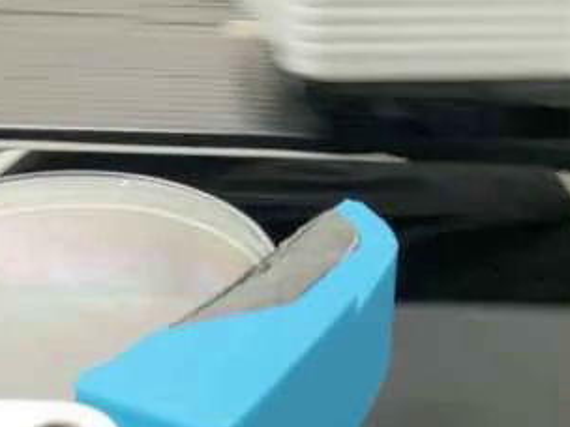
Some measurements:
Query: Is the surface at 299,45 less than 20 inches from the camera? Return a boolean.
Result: true
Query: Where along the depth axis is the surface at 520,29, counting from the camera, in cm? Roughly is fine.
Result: 35 centimetres
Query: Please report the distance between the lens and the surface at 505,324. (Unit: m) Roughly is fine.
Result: 0.26 metres
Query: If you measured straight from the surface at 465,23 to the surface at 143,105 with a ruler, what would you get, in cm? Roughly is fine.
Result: 21 centimetres
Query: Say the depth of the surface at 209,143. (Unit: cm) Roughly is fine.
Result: 44 centimetres
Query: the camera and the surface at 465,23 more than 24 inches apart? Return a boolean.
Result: false
